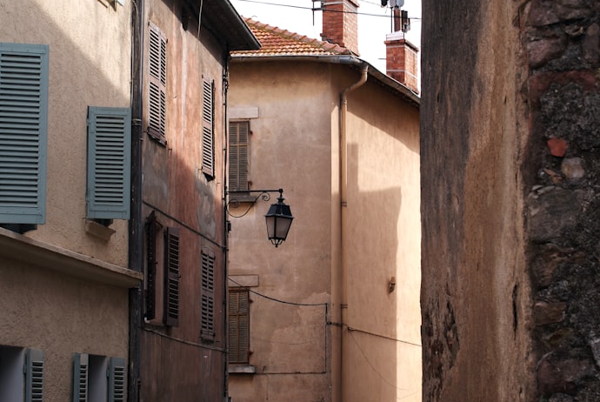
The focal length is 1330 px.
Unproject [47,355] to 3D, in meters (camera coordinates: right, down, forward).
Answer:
(-2.31, 1.41, 12.21)

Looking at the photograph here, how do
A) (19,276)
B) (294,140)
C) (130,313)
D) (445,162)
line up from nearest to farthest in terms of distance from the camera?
1. (445,162)
2. (19,276)
3. (130,313)
4. (294,140)

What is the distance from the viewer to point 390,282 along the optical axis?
1084 inches

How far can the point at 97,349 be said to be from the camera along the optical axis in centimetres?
1375

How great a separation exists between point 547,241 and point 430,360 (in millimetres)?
3291

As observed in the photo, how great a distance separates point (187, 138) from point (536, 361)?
532 inches

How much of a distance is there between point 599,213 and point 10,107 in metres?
6.94

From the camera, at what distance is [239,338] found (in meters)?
24.8

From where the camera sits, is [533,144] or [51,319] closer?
[533,144]

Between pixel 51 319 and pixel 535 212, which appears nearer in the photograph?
pixel 535 212

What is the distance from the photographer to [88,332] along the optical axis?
13451mm

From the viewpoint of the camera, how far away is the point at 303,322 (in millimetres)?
24531

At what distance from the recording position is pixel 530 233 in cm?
498

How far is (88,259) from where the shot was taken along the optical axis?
42.2 feet

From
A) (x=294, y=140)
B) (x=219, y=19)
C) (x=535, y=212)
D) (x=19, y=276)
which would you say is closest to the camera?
(x=535, y=212)

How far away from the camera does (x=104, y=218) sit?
43.8 feet

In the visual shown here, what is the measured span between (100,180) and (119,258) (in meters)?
1.57

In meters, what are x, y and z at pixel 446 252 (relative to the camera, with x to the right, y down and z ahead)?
(0.82, 0.29, 7.47)

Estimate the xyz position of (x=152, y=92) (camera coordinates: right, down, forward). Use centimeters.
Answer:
(-178, -131, 1603)

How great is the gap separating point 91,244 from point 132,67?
265cm

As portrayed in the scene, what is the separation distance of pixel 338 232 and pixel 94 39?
11879mm

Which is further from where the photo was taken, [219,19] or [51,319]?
[219,19]

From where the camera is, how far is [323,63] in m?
25.3
